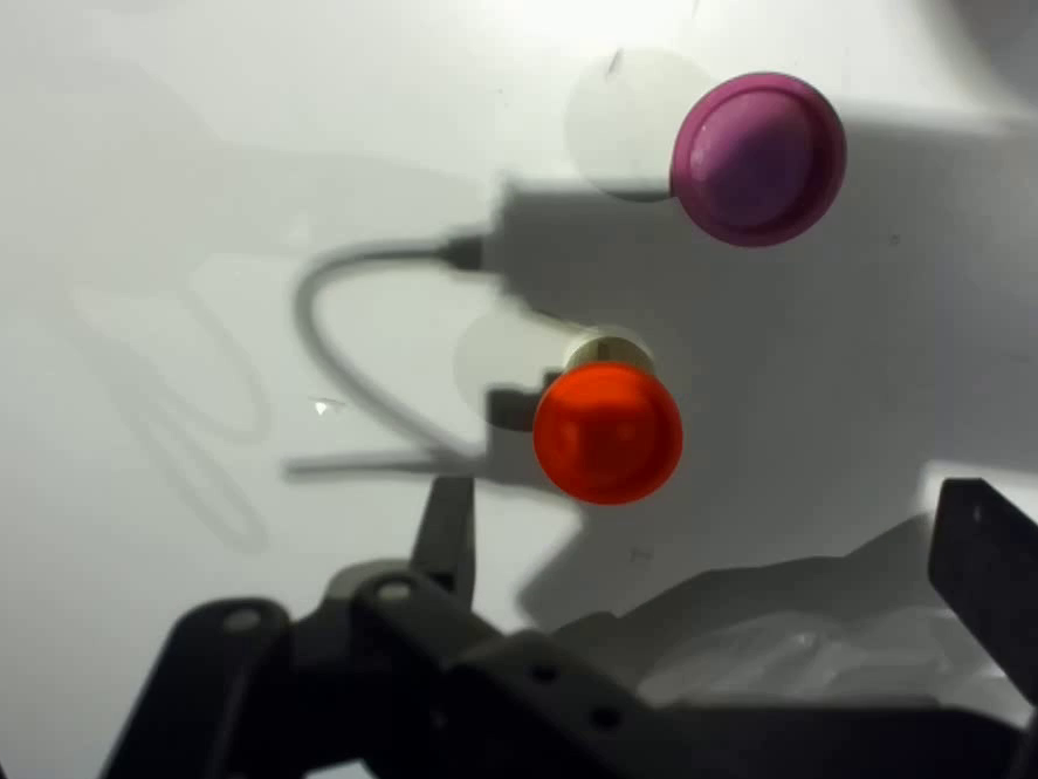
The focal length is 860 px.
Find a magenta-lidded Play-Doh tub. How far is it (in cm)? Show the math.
Pixel: (760, 159)
Edge pixels: (683, 121), (835, 197)
Span in the image = √((835 − 683)² + (197 − 121)²) = 170 px
Real span ≈ 5.1 cm
Depth = focal length × real span / span in the image = 860 × 5.1 / 170 = 25.8 cm
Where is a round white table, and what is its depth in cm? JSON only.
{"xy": [86, 173], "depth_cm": 33.5}
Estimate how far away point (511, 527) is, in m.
0.37
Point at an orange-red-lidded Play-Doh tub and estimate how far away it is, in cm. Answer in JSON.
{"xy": [607, 435], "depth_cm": 30.0}
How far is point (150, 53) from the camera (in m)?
0.32
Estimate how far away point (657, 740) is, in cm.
8.1
